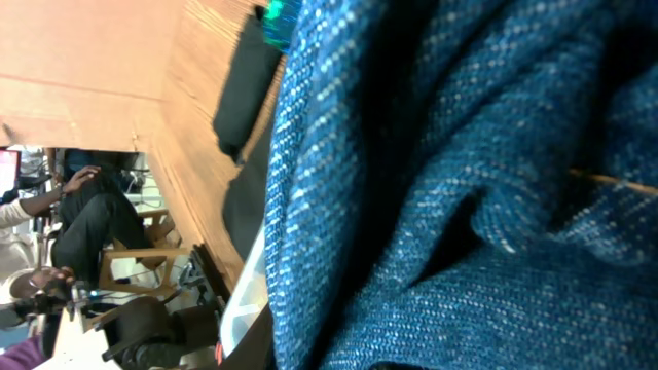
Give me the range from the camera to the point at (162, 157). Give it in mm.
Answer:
795
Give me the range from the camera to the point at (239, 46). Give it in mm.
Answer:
495
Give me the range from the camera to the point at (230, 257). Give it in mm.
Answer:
546
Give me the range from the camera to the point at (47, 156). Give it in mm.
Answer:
2618
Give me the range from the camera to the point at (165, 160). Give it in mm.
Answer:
783
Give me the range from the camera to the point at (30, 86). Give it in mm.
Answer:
694
